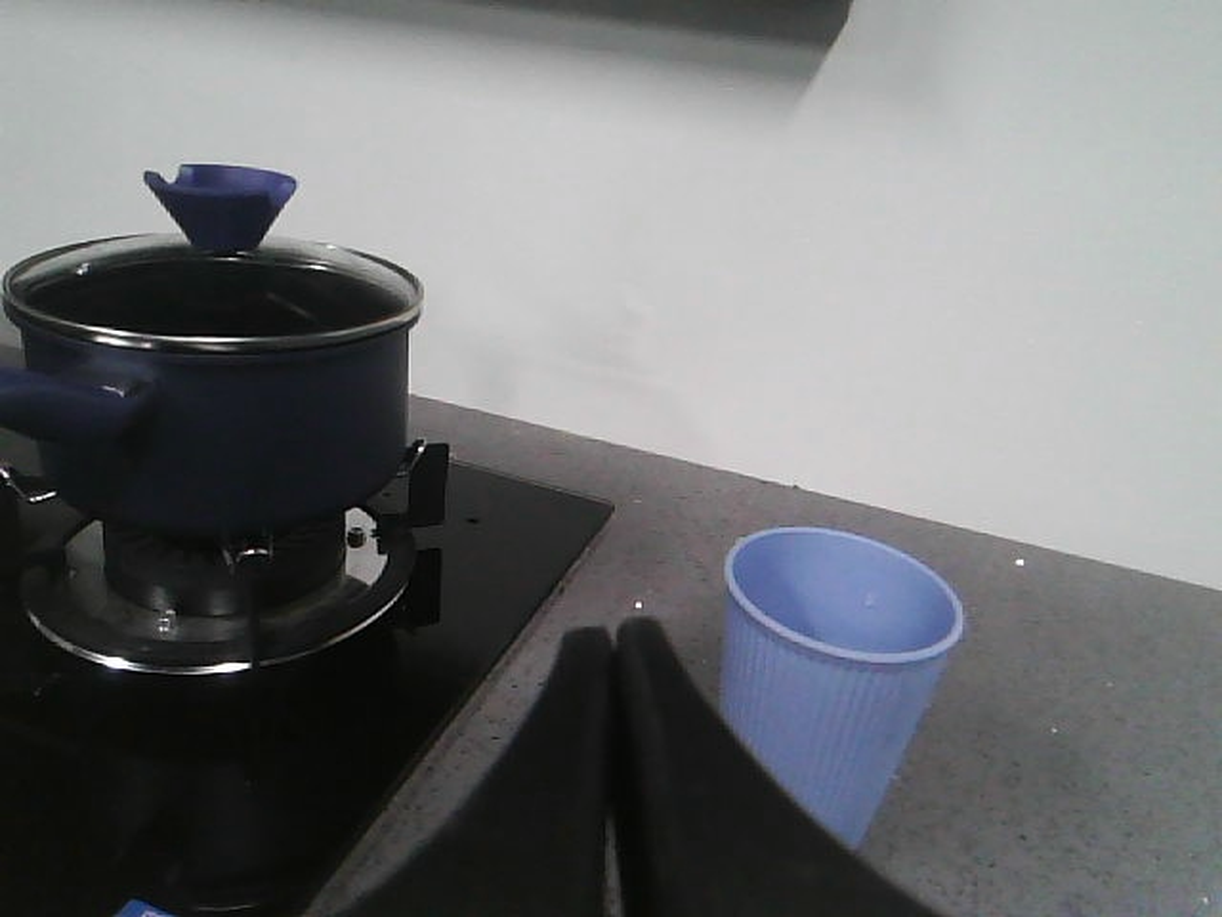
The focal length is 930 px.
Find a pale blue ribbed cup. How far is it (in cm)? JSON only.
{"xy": [842, 625], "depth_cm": 36.8}
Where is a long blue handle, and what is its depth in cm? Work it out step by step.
Position in the image: (52, 409)
Endpoints: (68, 441), (75, 381)
Apparent size = √((75 − 68)² + (441 − 381)²) = 60 px
Physical size ≈ 2.1 cm
Depth = focal length × physical size ÷ apparent size = 930 × 2.1 ÷ 60 = 32.5 cm
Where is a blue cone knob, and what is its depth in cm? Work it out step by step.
Position in the image: (226, 205)
Endpoints: (219, 165), (219, 251)
Apparent size = 251 − 165 = 86 px
Physical size ≈ 4.0 cm
Depth = focal length × physical size ÷ apparent size = 930 × 4.0 ÷ 86 = 43.3 cm
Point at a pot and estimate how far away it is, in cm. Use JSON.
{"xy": [210, 390], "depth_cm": 34.1}
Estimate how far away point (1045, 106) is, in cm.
53.8
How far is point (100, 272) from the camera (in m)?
0.388
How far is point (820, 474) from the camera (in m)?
0.650
